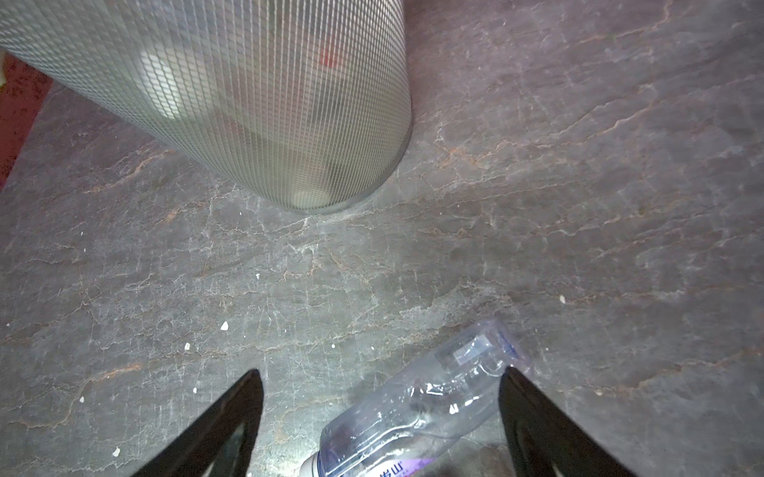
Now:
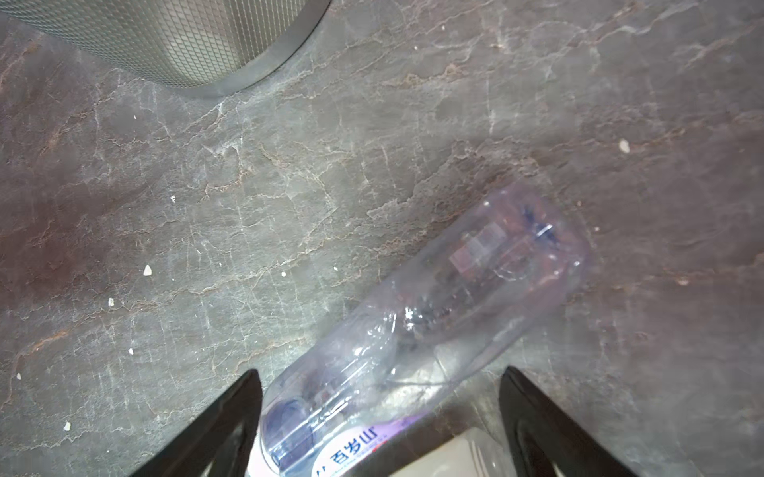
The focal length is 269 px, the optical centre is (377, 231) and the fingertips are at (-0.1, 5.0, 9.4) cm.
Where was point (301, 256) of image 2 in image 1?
[348, 335]
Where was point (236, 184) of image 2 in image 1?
[308, 274]
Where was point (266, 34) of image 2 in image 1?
[350, 191]
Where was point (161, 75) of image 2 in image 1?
[269, 195]
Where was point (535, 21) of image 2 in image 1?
[512, 215]
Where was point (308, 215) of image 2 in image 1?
[357, 306]
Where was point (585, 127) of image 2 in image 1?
[540, 283]
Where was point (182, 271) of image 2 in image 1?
[253, 331]
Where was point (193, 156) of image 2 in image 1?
[280, 249]
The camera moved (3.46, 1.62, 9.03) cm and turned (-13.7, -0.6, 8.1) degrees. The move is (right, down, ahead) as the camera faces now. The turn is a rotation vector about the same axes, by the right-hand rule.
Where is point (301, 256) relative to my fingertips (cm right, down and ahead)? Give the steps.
Match in image 1: (348, 335)
Lens distortion: small
With the camera's turn undone = (348, 335) rotated by (13.7, 0.6, -8.1) degrees = (362, 269)
Parallax in x = 362 - 301 = 61 px
Pixels from centre = 362 - 377 = -15 px
Depth = (focal length * move right - pixels from centre * move ahead) / parallax = (269 * 3.46 - (-15) * 9.03) / 61 = (930.74 - (-135.45)) / 61 = 1066.19 / 61 = 17.5 cm
Right of the camera = (x - centre x) * depth / focal length = (301 - 377) * 17.5 / 269 = -4.9 cm
Down from the camera = (y - centre y) * depth / focal length = (256 - 231) * 17.5 / 269 = 1.6 cm
From the fingertips = (right, down, depth) - fingertips = (-4.9, 1.6, 17.5) - (-0.1, 5.0, 9.4) = (-4.8, -3.4, 8.1) cm
Between the fingers? no
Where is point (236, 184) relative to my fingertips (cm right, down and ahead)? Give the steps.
Match in image 1: (308, 274)
Lens distortion: small
With the camera's turn undone = (308, 274) rotated by (13.7, 0.6, -8.1) degrees = (314, 218)
Parallax in x = 314 - 236 = 78 px
Pixels from centre = 314 - 377 = -63 px
Depth = (focal length * move right - pixels from centre * move ahead) / parallax = (269 * 3.46 - (-63) * 9.03) / 78 = (930.74 - (-568.89)) / 78 = 1499.63 / 78 = 19.2 cm
Right of the camera: about -10.1 cm
Down from the camera: about -3.2 cm
From the fingertips = (right, down, depth) - fingertips = (-10.1, -3.2, 19.2) - (-0.1, 5.0, 9.4) = (-10.0, -8.2, 9.8) cm
Between the fingers? no
